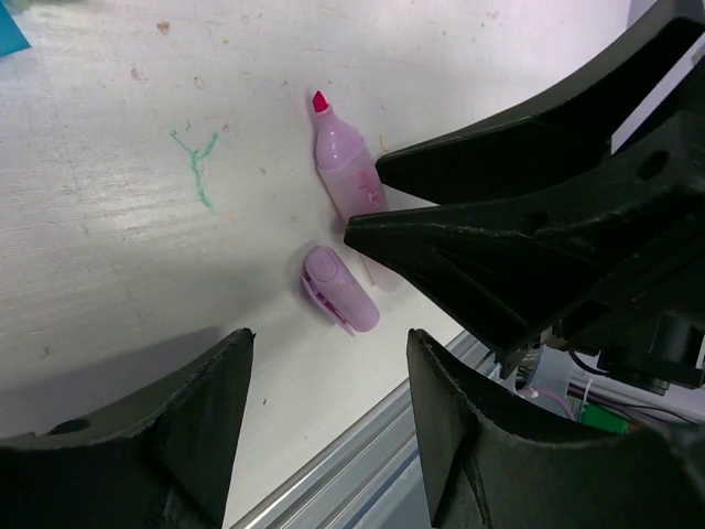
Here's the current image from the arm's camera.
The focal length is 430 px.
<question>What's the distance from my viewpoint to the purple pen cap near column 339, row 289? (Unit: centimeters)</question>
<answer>It's 16.9 cm away.</answer>
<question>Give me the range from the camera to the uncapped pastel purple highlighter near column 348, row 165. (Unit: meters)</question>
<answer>I'd say 0.169 m.</answer>
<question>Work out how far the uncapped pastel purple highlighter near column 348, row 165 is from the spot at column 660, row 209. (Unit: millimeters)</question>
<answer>It's about 106 mm.</answer>
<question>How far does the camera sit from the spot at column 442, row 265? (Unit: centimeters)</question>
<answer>Depth: 16.3 cm.</answer>
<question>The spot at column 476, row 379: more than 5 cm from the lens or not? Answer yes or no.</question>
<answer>yes</answer>
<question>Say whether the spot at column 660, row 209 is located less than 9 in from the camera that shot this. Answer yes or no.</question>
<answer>yes</answer>
